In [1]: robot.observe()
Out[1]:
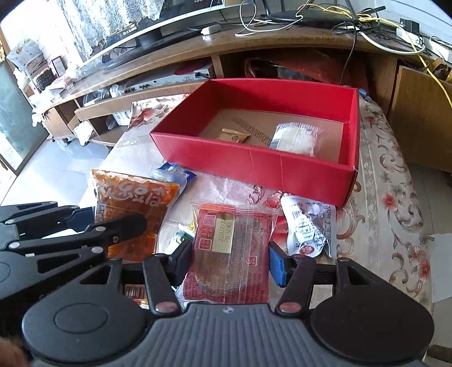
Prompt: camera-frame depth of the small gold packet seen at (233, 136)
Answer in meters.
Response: 0.338

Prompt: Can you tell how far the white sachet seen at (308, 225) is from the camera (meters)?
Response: 0.210

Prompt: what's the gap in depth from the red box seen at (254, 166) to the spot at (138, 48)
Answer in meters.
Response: 0.405

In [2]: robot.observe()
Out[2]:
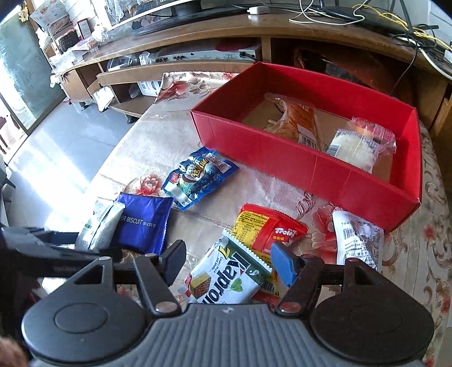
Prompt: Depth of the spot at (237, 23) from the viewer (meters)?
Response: 0.341

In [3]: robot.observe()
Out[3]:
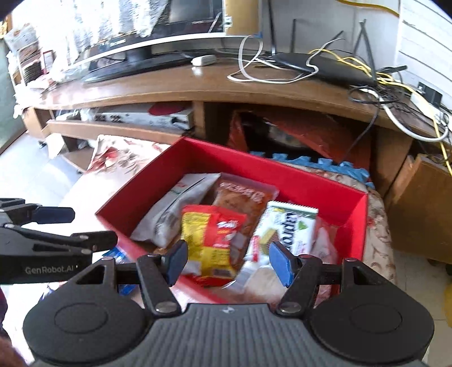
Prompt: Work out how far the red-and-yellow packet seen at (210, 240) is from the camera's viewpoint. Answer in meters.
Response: 0.224

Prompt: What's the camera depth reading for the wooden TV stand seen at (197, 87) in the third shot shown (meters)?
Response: 0.322

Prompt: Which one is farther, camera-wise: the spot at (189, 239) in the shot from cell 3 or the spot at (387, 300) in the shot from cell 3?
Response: spot at (189, 239) in the shot from cell 3

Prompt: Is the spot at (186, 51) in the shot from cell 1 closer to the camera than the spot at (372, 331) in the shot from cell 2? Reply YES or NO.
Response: NO

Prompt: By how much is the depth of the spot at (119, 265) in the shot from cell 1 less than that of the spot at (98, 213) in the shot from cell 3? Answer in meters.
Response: 0.141

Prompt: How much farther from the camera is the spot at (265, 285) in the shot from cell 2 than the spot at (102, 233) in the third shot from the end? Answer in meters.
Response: 0.072

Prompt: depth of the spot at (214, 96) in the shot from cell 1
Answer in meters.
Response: 0.397

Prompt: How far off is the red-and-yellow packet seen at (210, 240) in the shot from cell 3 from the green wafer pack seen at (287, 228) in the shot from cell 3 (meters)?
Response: 0.083

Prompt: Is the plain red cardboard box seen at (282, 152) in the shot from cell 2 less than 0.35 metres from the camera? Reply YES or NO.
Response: YES

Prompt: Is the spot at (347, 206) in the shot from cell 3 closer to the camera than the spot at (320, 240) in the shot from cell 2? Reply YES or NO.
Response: NO

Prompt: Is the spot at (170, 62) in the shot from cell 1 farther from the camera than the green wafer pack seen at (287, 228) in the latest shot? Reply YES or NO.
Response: YES

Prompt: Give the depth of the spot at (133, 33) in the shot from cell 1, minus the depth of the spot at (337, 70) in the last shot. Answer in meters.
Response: 0.202

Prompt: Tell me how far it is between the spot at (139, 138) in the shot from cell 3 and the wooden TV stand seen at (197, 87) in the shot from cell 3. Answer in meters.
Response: 0.170

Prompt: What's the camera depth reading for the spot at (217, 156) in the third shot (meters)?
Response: 0.309

